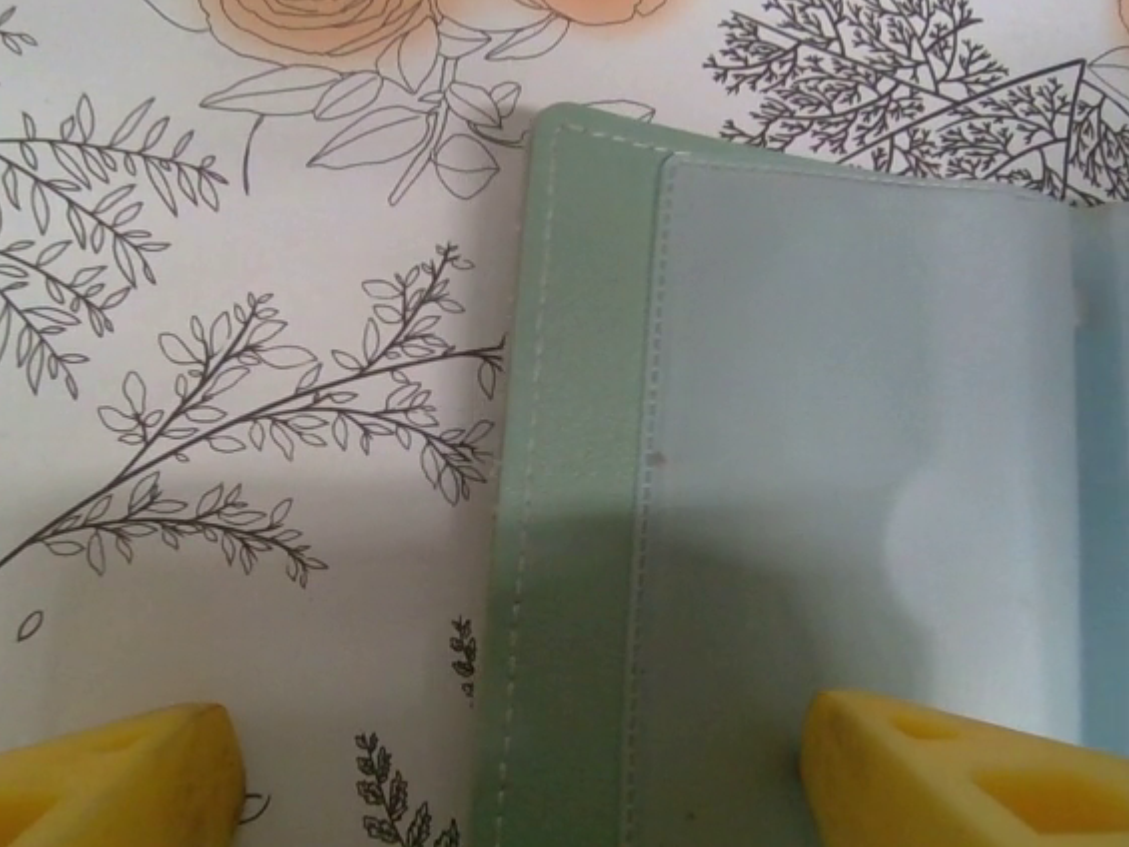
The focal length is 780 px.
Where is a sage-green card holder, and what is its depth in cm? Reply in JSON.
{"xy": [792, 448], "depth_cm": 10.3}
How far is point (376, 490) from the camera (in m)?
0.10
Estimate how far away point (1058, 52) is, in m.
0.12
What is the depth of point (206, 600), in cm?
9.7
